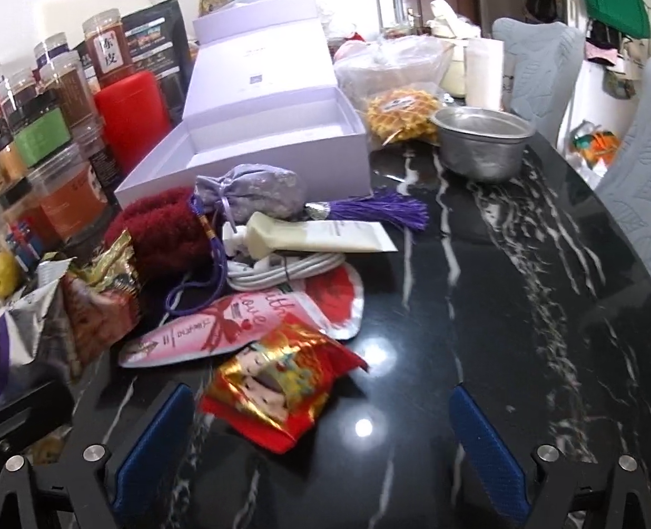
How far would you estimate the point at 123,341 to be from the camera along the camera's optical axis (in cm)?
18.2

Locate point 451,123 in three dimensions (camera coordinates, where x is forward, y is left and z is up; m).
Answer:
(0.282, -0.123, 0.140)

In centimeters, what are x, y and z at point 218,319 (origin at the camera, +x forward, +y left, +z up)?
(17.6, 6.1, -3.1)

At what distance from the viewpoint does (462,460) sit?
0.109 m

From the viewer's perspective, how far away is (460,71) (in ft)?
1.493

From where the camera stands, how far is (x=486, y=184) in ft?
0.870

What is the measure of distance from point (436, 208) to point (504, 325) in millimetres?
117

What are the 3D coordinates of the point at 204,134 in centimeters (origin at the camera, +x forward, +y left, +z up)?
(41.3, 17.0, 18.7)

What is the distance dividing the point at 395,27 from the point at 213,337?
90.0 cm

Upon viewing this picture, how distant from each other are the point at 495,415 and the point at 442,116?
27.9 centimetres

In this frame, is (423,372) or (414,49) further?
(414,49)

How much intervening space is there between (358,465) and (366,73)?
1.293 ft

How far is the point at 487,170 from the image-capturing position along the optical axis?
0.244 metres

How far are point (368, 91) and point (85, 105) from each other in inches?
14.15

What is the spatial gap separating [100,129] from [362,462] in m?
0.457

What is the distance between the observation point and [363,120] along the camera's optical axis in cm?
35.9

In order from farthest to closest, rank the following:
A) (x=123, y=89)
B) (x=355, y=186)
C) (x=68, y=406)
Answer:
(x=123, y=89) → (x=355, y=186) → (x=68, y=406)

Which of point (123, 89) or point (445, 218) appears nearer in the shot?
point (445, 218)

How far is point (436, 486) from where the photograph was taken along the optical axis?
0.103 m

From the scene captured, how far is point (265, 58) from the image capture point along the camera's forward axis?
42.2cm

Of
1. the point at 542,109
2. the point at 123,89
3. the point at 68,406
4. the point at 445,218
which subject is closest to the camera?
the point at 68,406

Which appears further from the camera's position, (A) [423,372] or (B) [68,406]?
(A) [423,372]

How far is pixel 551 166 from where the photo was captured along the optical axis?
0.950 feet
